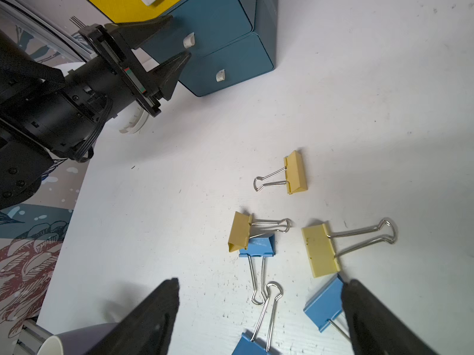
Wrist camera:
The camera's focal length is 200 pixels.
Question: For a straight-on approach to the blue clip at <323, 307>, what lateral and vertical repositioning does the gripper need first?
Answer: 6.8 centimetres to the right; 12.1 centimetres down.

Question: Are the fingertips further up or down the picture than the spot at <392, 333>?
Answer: Up.

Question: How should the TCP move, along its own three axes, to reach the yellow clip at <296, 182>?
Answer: 4.8 centimetres to the right; 3.9 centimetres down; 17.2 centimetres forward.

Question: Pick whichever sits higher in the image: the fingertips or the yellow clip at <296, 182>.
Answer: The yellow clip at <296, 182>.

